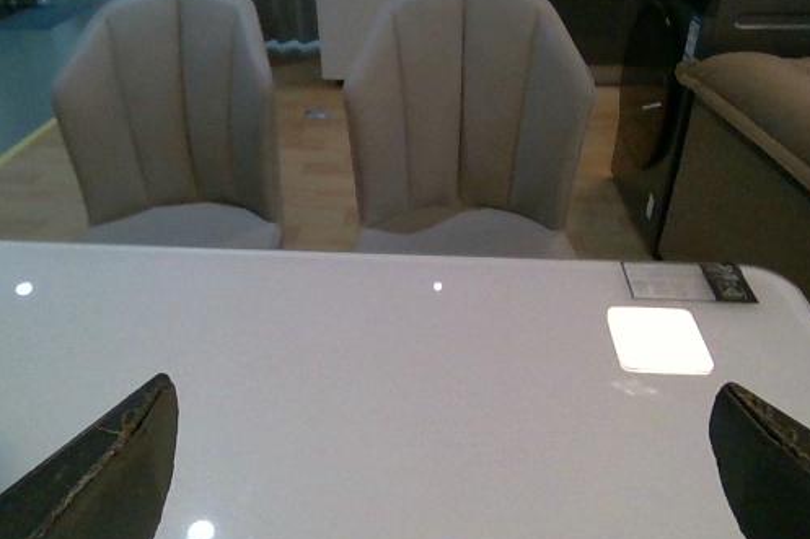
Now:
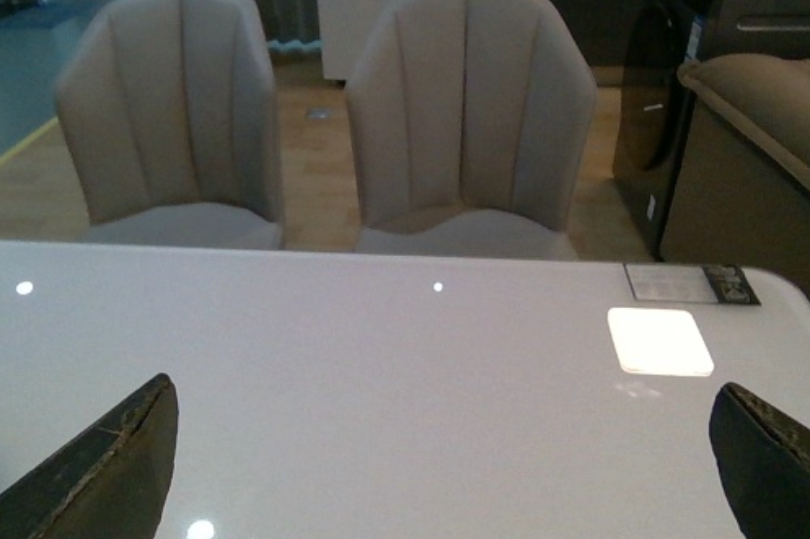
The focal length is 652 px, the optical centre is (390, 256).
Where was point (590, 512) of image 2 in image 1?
[589, 510]
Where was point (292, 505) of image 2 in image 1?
[291, 504]
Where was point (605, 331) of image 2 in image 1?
[604, 330]
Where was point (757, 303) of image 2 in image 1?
[754, 301]
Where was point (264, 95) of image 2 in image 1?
[263, 95]
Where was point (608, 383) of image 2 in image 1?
[607, 382]
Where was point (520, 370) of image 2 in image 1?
[519, 369]
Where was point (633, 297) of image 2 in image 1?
[631, 295]
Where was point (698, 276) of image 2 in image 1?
[696, 274]
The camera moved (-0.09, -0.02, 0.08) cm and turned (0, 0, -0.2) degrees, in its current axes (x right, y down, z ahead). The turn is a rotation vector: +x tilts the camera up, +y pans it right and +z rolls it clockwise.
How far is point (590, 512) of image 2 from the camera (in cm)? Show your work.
Same point in image 1: (589, 510)
Lens distortion: small
Without the rotation = (589, 510) rotated by (0, 0, 0.2) degrees = (588, 511)
Parallax in x = 588 - 590 = -2 px, too small to triangulate
Estimated depth: about 49.7 cm
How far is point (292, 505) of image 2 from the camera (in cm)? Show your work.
Same point in image 1: (291, 504)
Lens distortion: small
Without the rotation = (291, 504) rotated by (0, 0, 0.2) degrees = (290, 504)
Parallax in x = 290 - 292 = -2 px, too small to triangulate
Estimated depth: about 50.3 cm
